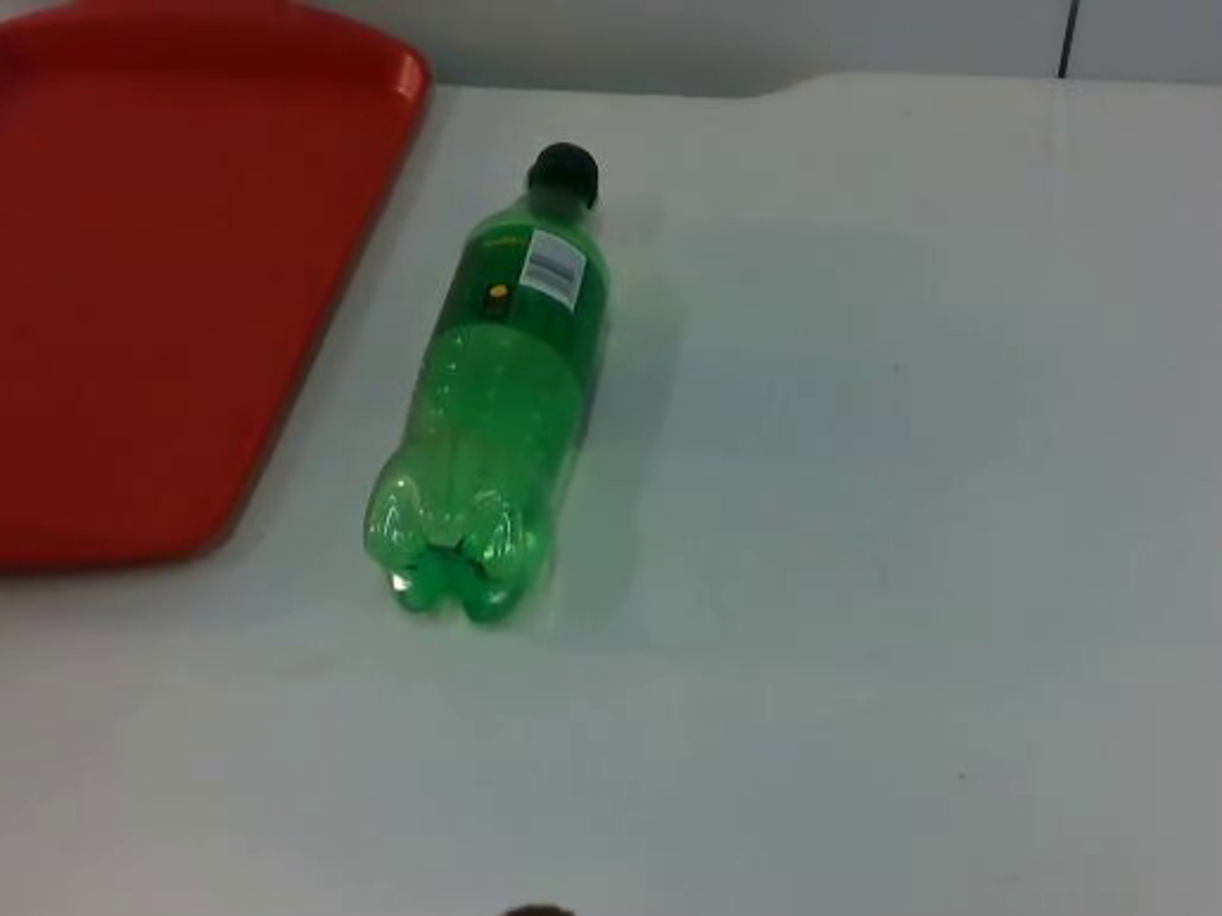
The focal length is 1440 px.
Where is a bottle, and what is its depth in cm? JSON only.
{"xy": [463, 497], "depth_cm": 48.3}
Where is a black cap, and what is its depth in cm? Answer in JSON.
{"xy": [563, 167], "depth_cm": 62.3}
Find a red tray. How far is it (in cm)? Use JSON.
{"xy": [136, 188], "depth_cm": 68.3}
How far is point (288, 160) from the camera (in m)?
0.694
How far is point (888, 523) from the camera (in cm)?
53.2
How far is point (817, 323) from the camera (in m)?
0.607
